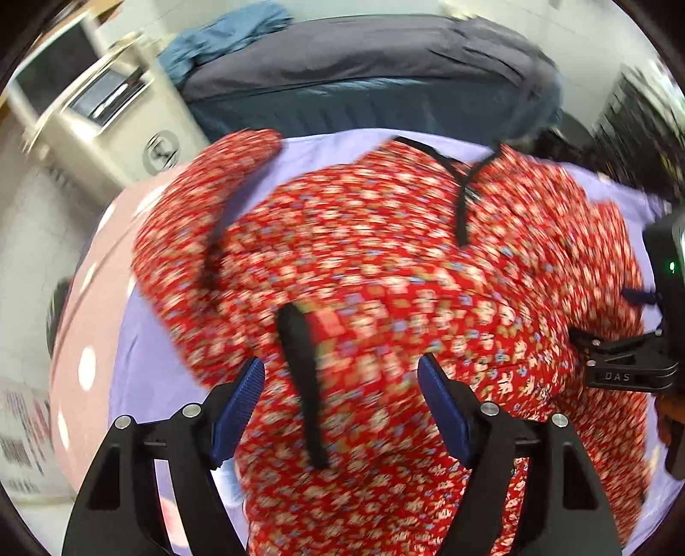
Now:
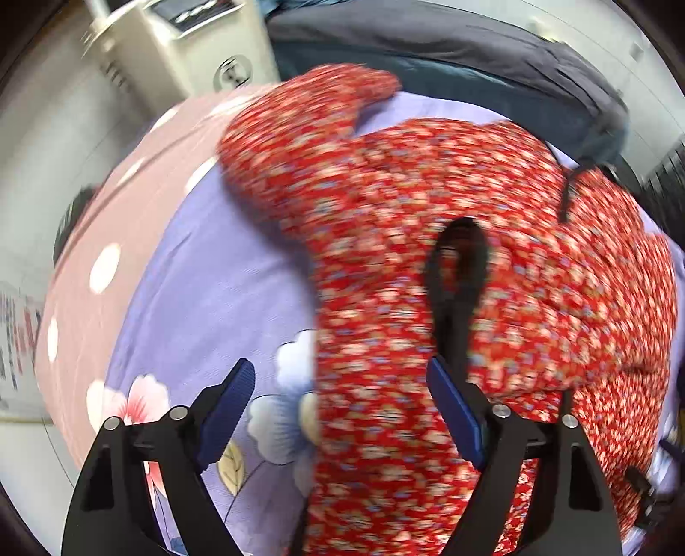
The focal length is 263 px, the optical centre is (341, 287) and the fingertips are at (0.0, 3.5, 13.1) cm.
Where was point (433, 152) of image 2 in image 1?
[296, 219]
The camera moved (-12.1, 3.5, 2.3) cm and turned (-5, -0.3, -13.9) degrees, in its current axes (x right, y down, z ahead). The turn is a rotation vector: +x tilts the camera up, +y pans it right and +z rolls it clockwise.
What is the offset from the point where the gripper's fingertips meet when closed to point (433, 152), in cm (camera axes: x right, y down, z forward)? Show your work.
Match in image 1: (296, 219)
Lens distortion: too large to triangulate
Depth by eye: about 23.5 cm
Right of the camera: about 9.5 cm
Down from the camera: about -14.0 cm
From the fingertips = (right, down, depth) - fingertips = (9.5, -14.0, 23.5) - (0.0, 3.5, 13.1) = (9.5, -17.5, 10.4) cm
Is that point where the fingertips would close? no
